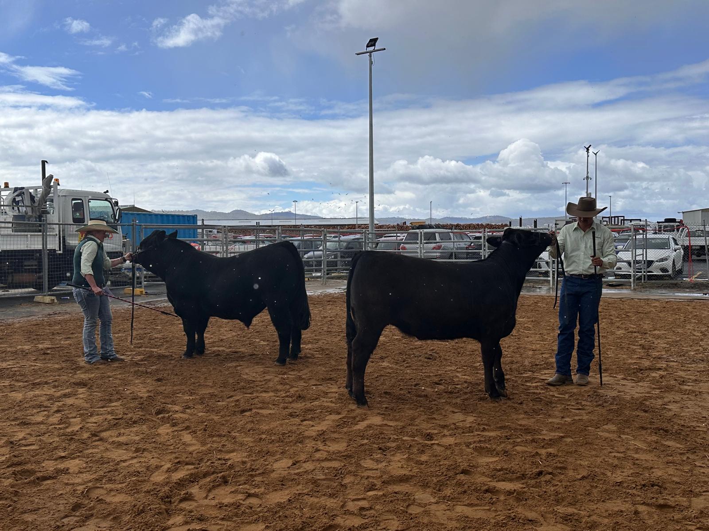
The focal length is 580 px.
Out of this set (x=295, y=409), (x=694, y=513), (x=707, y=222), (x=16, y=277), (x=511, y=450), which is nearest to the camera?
(x=694, y=513)

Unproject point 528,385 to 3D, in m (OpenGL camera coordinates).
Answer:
(1.76, -1.22, -5.86)

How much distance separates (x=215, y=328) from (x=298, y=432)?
5369 millimetres

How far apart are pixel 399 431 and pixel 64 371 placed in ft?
13.3

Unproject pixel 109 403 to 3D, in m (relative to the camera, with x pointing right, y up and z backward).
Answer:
(-2.20, -1.24, -5.20)

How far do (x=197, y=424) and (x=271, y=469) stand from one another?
3.80ft

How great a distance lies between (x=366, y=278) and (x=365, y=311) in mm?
297

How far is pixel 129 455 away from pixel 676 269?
18.0 meters

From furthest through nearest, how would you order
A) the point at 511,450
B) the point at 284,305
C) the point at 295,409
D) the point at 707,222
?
1. the point at 707,222
2. the point at 284,305
3. the point at 295,409
4. the point at 511,450

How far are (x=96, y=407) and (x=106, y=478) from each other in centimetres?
163

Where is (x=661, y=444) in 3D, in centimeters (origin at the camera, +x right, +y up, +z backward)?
(221, -129, -417)

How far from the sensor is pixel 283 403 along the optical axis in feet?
17.0

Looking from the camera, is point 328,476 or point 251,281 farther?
point 251,281

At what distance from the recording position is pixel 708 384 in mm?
5840

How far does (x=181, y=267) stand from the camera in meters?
7.32

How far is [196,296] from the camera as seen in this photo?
23.4 ft

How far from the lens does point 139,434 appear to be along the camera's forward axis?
4.39 metres

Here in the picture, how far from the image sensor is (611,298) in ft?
43.9

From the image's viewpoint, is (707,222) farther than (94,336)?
Yes

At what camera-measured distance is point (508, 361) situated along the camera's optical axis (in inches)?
274

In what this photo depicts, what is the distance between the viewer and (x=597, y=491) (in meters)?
3.40

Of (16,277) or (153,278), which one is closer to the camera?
(16,277)

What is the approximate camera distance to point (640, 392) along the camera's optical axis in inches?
219
